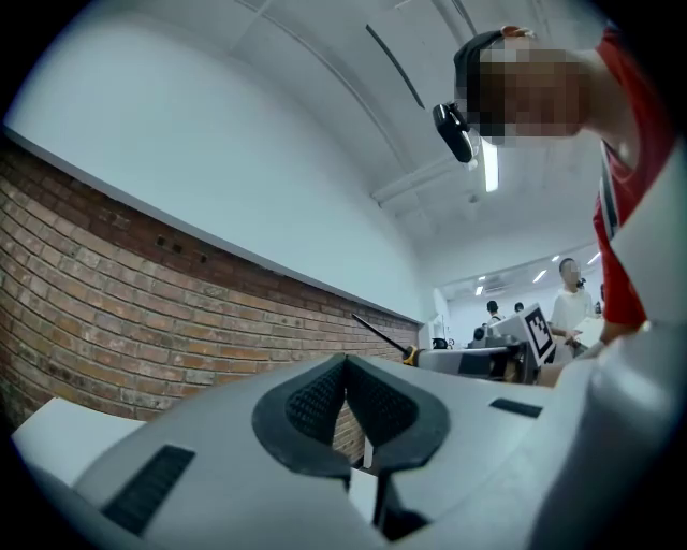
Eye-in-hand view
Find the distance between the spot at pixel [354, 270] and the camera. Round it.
125 cm

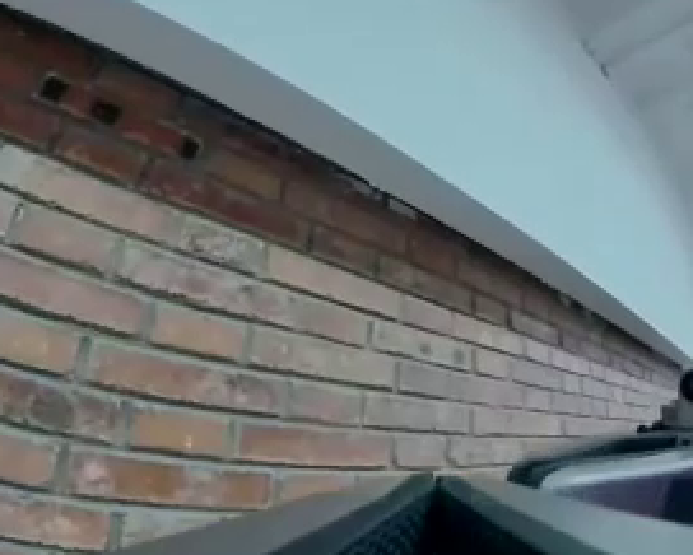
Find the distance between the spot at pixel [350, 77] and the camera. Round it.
53 cm

